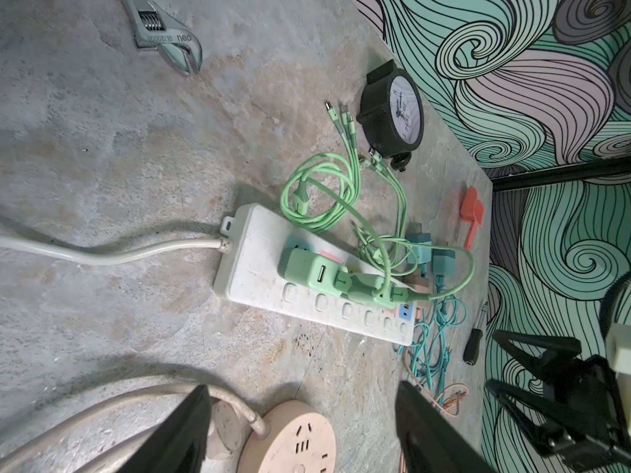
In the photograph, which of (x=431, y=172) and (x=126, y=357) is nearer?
(x=126, y=357)

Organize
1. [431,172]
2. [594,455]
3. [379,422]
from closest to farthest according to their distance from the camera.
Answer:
[594,455], [379,422], [431,172]

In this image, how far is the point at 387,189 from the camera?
16.33 inches

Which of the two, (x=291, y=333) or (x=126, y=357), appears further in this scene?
(x=291, y=333)

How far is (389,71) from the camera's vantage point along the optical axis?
362mm

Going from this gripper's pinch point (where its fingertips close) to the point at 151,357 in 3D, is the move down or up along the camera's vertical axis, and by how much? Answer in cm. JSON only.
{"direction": "down", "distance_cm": 3.1}

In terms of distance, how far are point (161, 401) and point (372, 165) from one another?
34.3 cm

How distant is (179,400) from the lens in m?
0.200

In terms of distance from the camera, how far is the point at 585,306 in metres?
0.654

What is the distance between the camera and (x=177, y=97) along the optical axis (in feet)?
0.687

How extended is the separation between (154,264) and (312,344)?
18.4 centimetres

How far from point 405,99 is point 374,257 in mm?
219

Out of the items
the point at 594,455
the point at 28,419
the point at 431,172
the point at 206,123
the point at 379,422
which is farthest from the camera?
the point at 431,172

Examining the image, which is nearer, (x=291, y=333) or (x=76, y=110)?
(x=76, y=110)

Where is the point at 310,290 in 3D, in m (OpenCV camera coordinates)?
(-0.006, 0.050, 0.257)

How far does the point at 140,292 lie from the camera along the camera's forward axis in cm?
18.6

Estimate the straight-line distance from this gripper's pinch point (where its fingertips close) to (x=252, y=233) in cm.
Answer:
14.3

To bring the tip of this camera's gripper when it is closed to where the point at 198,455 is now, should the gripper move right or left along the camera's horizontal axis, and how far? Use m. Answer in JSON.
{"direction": "left", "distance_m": 0.032}

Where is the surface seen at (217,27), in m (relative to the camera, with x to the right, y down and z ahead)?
(-0.087, -0.172, 0.235)

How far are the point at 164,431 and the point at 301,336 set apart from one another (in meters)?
0.227

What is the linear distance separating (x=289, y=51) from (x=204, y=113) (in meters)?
0.130

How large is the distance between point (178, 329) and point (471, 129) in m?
0.710

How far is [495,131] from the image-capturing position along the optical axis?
2.104ft

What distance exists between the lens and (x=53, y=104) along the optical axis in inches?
6.27

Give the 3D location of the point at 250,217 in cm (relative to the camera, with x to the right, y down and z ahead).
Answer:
(-5.4, -1.4, 21.5)

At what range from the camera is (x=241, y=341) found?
0.239 meters

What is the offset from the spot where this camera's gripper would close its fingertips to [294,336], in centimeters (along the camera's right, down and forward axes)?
(-1.8, 4.7, 18.8)
